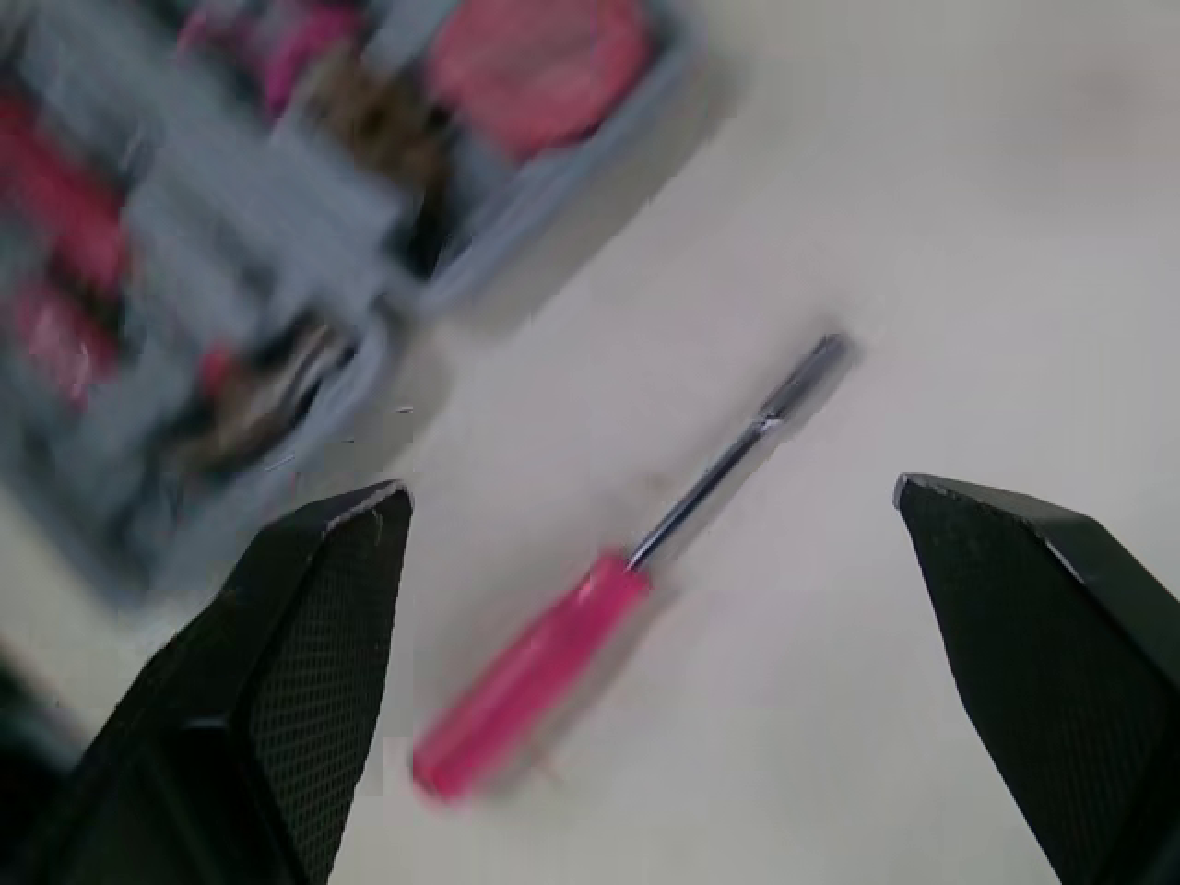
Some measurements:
**Question:** What's the span of the pink perforated handle seen at (535, 673) along its longest direction?
**Answer:** 8.4 cm.

**Question:** need width of the pink perforated handle seen at (535, 673)
**Answer:** 2.1 cm.

